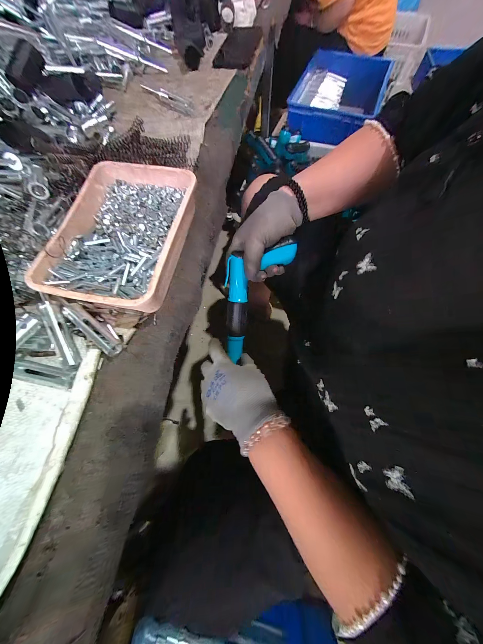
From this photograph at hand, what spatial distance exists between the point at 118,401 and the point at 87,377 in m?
0.042

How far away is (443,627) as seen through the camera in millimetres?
138

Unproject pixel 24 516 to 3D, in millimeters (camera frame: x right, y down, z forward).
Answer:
(-181, 162, 172)

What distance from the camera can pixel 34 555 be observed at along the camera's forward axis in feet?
0.545

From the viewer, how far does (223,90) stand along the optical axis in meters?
0.408

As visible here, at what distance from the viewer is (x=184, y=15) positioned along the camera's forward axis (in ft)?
1.576

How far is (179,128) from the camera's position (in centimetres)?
36.5

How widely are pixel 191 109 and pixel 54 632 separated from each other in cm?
66.8

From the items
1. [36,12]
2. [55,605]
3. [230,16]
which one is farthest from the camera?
[230,16]

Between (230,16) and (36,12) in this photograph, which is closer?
(36,12)

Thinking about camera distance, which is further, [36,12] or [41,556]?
[36,12]

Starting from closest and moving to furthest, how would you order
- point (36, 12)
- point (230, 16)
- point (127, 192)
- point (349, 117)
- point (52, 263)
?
1. point (52, 263)
2. point (127, 192)
3. point (36, 12)
4. point (230, 16)
5. point (349, 117)

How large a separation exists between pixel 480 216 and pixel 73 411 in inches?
19.98

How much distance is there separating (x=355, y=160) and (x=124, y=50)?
553mm

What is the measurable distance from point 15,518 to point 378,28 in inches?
60.56

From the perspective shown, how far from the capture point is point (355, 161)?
0.292 metres

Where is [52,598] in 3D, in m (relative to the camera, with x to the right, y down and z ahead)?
(-0.144, 0.212, 0.159)

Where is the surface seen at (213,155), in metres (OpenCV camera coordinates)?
(-0.047, -0.277, 0.344)

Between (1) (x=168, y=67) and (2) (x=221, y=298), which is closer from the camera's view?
(1) (x=168, y=67)

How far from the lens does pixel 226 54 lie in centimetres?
49.2

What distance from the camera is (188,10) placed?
1.592 feet

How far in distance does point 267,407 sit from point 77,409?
19.5cm

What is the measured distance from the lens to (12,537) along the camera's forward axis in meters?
0.166
